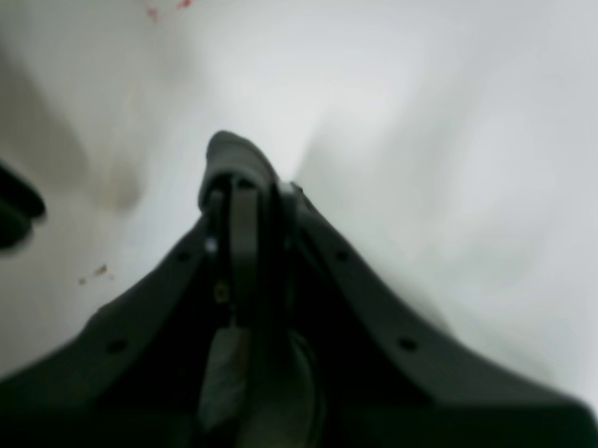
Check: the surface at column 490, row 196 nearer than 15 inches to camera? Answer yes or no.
Yes
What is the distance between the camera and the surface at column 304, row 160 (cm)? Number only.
28.2
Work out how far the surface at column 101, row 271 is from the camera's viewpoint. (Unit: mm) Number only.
249
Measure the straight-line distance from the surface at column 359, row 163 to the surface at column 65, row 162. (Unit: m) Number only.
0.263
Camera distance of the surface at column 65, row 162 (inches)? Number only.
11.5
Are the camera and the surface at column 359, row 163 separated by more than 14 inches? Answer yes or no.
No
